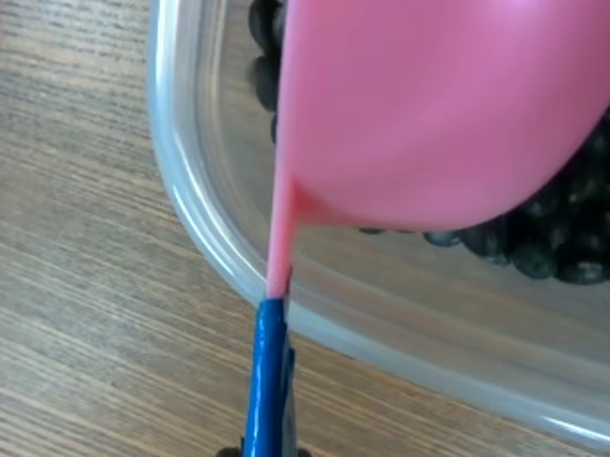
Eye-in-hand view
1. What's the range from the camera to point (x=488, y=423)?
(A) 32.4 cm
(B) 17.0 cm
B
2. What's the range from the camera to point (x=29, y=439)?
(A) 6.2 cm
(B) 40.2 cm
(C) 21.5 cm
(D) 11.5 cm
C
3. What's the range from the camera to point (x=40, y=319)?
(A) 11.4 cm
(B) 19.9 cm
B
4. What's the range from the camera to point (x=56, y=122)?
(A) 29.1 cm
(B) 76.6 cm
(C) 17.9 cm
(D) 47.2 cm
C
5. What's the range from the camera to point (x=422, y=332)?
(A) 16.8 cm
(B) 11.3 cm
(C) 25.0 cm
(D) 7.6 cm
A
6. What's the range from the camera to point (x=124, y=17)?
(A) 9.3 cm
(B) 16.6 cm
B
